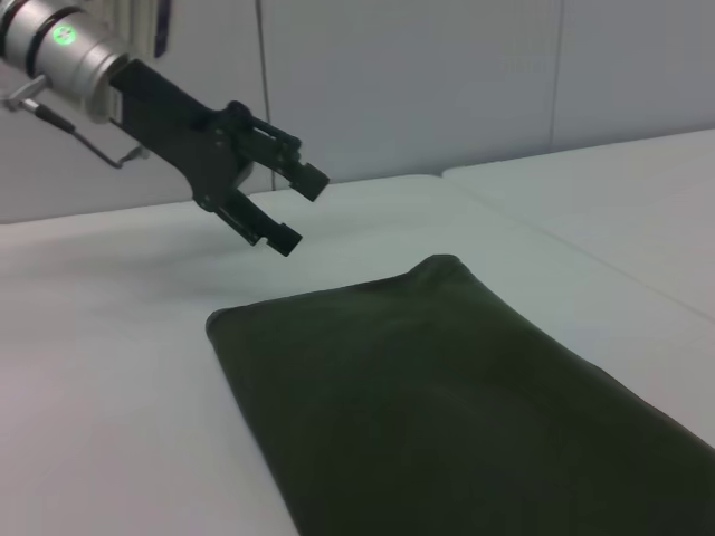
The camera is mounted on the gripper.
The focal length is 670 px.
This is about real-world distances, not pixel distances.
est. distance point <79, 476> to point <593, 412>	28.3 cm
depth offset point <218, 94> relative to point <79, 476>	38.5 cm
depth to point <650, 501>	33.0 cm
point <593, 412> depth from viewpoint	39.4 cm
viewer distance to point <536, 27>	84.9 cm
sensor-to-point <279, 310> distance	51.4 cm
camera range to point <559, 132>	92.4 cm
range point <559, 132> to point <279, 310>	56.9 cm
